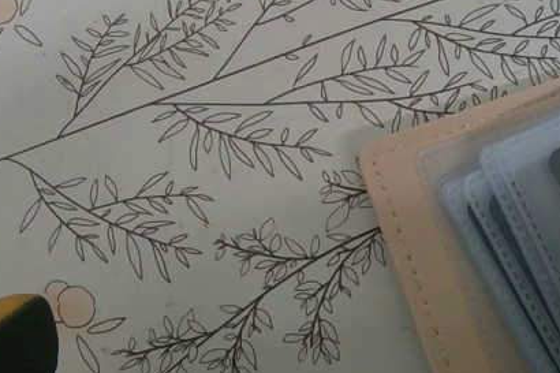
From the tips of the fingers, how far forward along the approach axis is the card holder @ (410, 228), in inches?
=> around 1 inch
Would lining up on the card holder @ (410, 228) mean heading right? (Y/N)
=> Y
